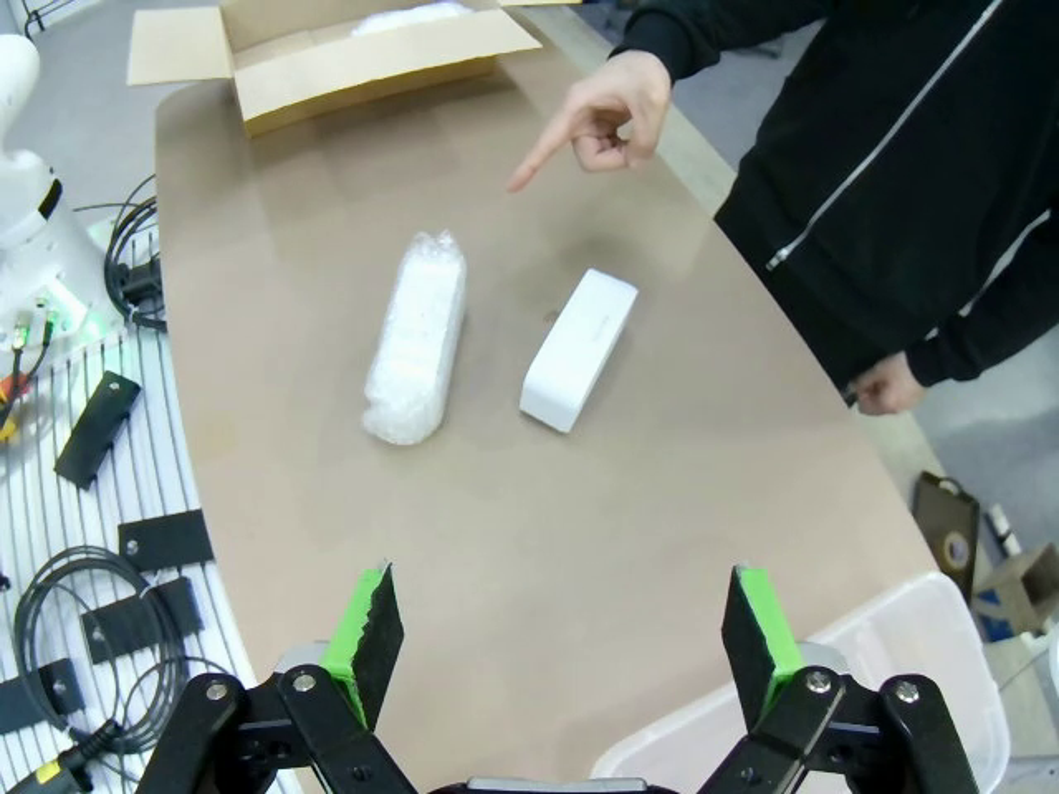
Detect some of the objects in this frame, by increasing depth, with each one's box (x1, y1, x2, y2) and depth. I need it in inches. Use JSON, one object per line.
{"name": "clear plastic bin", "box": [592, 572, 1011, 794], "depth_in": 15.7}
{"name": "bubble wrapped package", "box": [362, 232, 467, 445], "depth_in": 17.1}
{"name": "white box", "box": [520, 270, 637, 433], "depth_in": 18.1}
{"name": "black rectangular plate", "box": [81, 577, 202, 663], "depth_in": 20.2}
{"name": "small cardboard box", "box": [127, 0, 546, 136], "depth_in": 22.1}
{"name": "black rectangular plate", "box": [119, 509, 213, 571], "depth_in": 22.2}
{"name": "black rectangular plate", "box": [55, 371, 141, 490], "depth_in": 23.5}
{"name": "small cardboard box", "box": [973, 544, 1059, 642], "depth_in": 48.0}
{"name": "tape roll", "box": [942, 531, 971, 572], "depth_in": 56.9}
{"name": "black rectangular plate", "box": [912, 471, 981, 600], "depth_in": 59.0}

